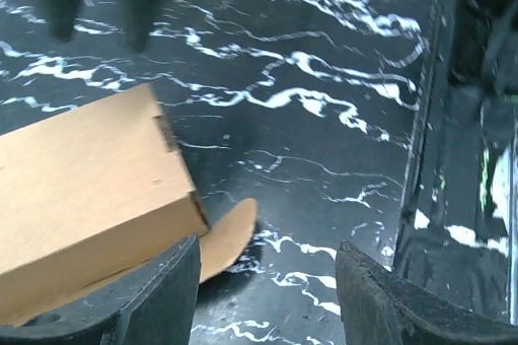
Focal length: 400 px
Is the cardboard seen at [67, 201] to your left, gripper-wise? yep
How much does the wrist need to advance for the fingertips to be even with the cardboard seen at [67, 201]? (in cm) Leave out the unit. 5.7
